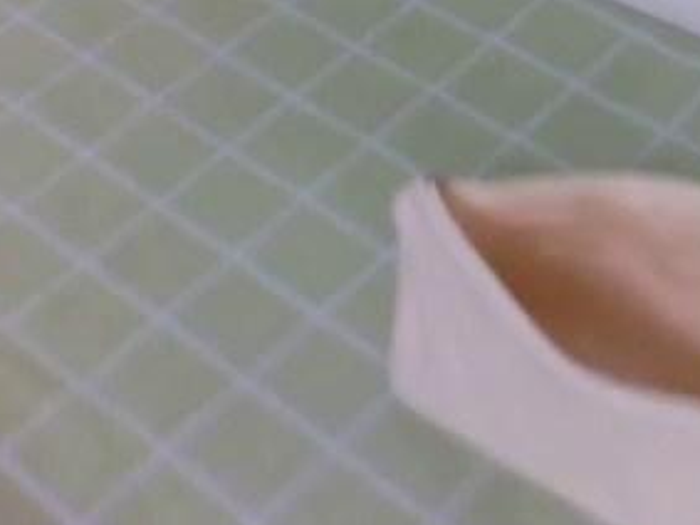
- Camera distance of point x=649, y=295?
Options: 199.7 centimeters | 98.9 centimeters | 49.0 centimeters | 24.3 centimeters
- 49.0 centimeters
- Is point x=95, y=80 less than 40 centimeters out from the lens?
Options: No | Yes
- No
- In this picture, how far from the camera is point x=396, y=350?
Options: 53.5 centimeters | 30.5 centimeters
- 53.5 centimeters
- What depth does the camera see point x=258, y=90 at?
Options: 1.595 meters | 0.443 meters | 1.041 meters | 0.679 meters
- 0.679 meters
